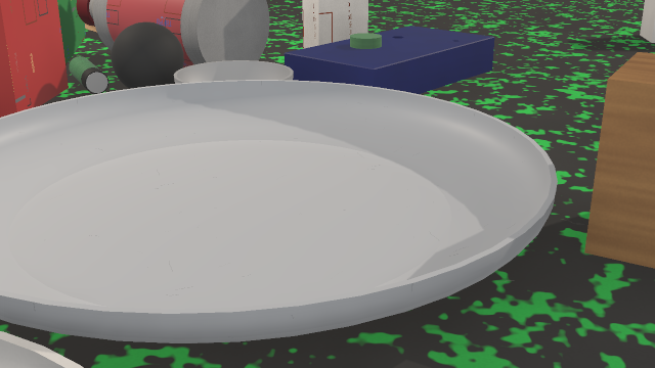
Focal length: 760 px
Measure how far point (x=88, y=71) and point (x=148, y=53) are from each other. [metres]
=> Around 0.049m
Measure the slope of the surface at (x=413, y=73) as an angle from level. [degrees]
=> Around 90°
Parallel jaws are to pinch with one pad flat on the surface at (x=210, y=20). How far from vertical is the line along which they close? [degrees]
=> Around 90°
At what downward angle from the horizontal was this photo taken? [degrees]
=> Around 21°
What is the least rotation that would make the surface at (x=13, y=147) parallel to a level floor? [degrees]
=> Around 35°
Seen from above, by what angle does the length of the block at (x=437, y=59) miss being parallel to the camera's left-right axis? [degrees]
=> Around 49°
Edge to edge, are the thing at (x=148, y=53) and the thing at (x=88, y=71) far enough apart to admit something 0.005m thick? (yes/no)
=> Yes
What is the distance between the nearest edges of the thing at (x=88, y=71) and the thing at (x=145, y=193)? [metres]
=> Around 0.094m
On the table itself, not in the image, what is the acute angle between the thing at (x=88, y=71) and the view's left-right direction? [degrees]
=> Around 62°
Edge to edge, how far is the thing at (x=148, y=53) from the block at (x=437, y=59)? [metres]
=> Around 0.061m
